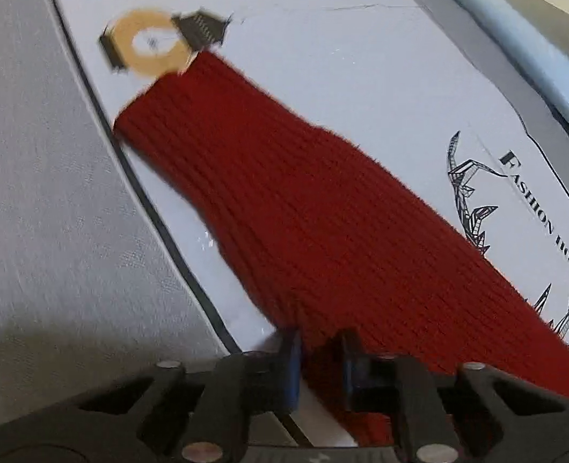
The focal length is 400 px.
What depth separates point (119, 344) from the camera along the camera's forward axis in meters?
0.144

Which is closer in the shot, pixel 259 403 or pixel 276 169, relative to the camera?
pixel 259 403

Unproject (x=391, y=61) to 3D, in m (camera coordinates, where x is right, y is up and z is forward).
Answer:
(0.079, 0.130, 0.276)

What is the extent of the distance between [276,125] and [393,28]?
18.3 cm

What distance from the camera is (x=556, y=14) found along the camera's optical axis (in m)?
0.355

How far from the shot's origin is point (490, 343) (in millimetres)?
178

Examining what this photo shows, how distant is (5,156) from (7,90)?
0.140ft

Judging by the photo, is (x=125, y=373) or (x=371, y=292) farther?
(x=371, y=292)

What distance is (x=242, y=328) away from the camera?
164mm

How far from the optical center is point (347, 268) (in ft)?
0.573

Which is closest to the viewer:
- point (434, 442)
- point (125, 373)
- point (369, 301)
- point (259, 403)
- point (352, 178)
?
point (434, 442)

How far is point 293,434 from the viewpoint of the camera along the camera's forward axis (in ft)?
0.493

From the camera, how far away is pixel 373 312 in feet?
0.554

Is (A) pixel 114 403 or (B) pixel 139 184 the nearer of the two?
(A) pixel 114 403

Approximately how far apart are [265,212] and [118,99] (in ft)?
0.320

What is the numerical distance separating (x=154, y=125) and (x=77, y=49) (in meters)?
0.076

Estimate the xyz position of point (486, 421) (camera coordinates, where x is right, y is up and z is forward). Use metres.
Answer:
(0.041, -0.039, 0.068)

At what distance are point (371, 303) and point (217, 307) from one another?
0.219ft

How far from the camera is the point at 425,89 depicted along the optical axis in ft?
0.910

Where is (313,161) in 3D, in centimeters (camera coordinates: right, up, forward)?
(1.4, 3.4, 19.3)

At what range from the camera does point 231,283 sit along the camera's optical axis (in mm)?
171

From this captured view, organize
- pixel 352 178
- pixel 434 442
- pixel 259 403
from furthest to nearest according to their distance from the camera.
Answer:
pixel 352 178 > pixel 259 403 > pixel 434 442
